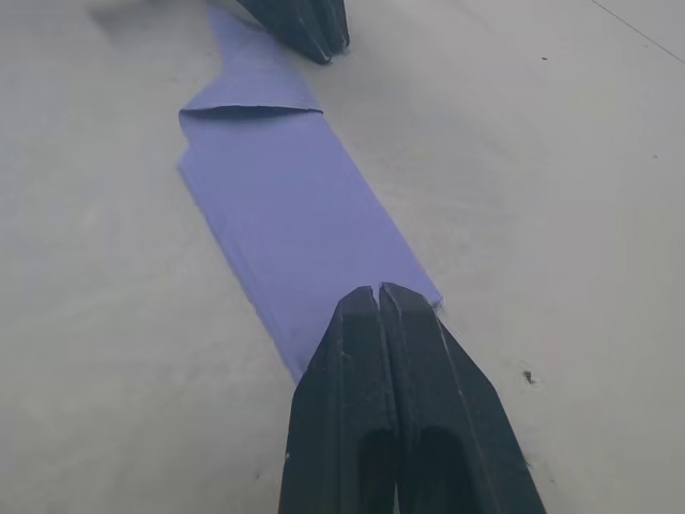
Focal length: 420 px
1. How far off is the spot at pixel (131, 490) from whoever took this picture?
Depth: 8.0 cm.
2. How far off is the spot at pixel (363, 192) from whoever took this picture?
Depth: 13.0 cm.
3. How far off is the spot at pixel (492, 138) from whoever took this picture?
Depth: 15.5 cm.
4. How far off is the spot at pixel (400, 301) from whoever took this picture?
Depth: 8.0 cm.
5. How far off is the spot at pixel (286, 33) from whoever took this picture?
Depth: 16.0 cm.
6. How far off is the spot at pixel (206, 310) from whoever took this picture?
Depth: 10.3 cm.
